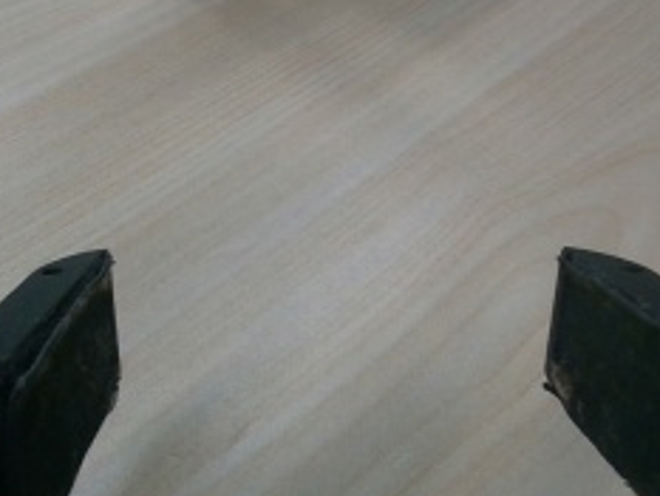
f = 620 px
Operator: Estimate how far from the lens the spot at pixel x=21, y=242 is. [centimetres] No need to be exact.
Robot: 14 cm.
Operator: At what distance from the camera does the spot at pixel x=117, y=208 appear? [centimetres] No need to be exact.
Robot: 15 cm, roughly.
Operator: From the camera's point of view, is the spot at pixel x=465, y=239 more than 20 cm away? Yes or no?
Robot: No.
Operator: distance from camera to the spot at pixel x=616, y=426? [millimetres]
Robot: 84 mm from the camera.
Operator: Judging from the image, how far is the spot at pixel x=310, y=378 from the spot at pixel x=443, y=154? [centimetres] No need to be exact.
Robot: 7 cm
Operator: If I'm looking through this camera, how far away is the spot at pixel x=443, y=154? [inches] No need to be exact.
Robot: It's 7 in away.
